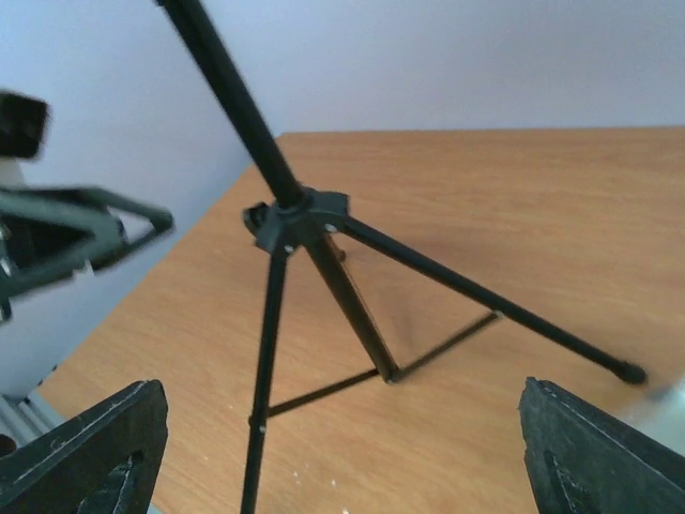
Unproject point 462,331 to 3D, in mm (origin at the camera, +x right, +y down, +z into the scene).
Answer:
(125, 78, 425)

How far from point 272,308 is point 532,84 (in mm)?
541

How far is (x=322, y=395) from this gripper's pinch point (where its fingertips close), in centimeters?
38.4

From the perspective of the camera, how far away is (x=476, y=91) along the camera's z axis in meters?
0.665

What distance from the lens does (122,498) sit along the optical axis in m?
0.079

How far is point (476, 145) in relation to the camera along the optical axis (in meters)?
0.679

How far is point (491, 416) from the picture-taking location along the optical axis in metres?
0.390

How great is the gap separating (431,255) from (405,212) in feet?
0.340

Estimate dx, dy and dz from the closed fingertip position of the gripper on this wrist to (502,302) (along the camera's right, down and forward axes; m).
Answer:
(0.120, 0.002, 0.216)

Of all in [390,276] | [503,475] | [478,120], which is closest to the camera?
[503,475]

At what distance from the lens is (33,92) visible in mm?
651

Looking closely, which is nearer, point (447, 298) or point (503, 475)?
point (503, 475)

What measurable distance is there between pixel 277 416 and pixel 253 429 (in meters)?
0.154

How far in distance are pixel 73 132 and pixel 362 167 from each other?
496 millimetres

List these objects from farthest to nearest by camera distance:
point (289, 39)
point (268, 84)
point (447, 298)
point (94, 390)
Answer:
point (268, 84)
point (289, 39)
point (94, 390)
point (447, 298)

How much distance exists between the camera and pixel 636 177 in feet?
1.701

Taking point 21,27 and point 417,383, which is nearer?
point 417,383

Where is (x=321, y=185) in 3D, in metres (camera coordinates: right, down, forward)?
(-0.032, -0.123, 0.764)

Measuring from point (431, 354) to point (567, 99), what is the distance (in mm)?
435

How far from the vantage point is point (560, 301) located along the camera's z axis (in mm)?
443

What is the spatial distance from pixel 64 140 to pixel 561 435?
32.54 inches

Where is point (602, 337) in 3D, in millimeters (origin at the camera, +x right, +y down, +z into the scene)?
(253, 81, 402)

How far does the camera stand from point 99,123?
0.734 metres

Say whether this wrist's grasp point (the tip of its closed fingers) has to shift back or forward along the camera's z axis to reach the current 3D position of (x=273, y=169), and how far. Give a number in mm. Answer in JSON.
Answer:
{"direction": "forward", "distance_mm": 160}

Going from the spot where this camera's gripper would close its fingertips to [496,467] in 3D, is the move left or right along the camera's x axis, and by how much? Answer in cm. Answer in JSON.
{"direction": "right", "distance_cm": 13.4}

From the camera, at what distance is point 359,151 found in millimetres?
800

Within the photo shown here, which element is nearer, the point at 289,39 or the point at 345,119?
the point at 289,39
